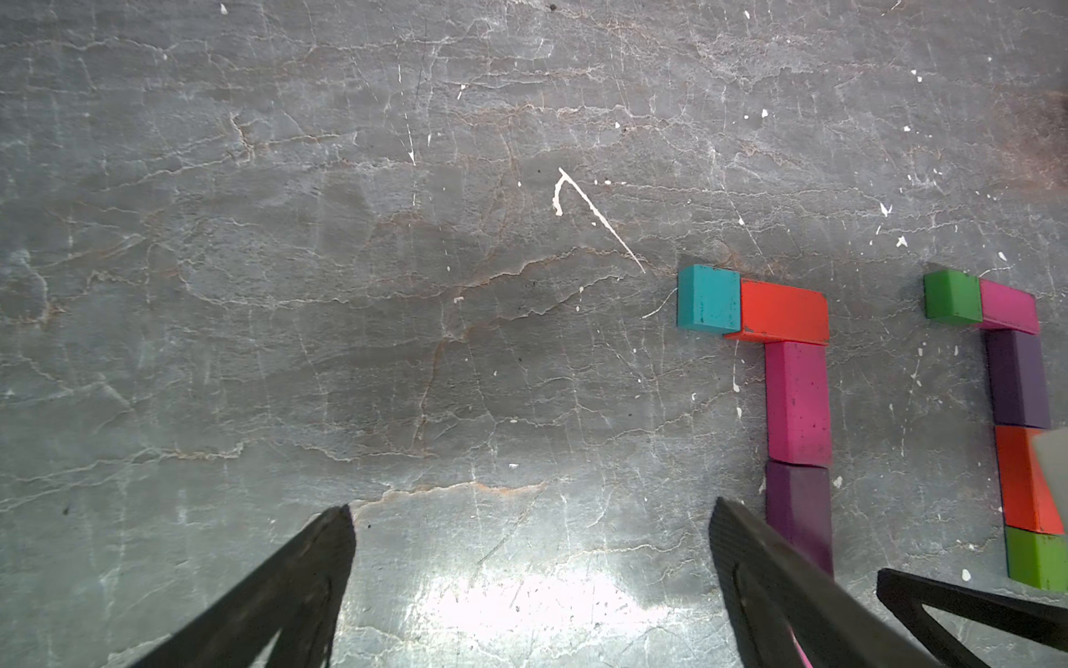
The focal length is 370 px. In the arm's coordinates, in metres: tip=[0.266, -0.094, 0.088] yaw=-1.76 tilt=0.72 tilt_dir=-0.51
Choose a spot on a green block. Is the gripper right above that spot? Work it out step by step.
Green block: at (953, 295)
Spot straight below the gripper: (486, 475)
Gap right in the picture ≈ 0.306 m
Gap up in the picture ≈ 0.095 m
Picture right, in the arm's axes = (cos(yaw), sin(yaw)) = (cos(-1.76), sin(-1.76)) = (-0.188, -0.982)
Picture up, in the arm's axes = (-sin(yaw), cos(yaw)) = (0.982, -0.188)
Move = gap right · picture right + gap up · picture up = 0.306 · (-0.188, -0.982) + 0.095 · (0.982, -0.188) = (0.036, -0.318) m
New position = tip + move = (0.266, -0.094) + (0.036, -0.318) = (0.302, -0.412) m
Distance to move = √(0.036² + (-0.318)²) = 0.320 m
Lined up (within 0.02 m)? 0.320 ≥ 0.02, so no
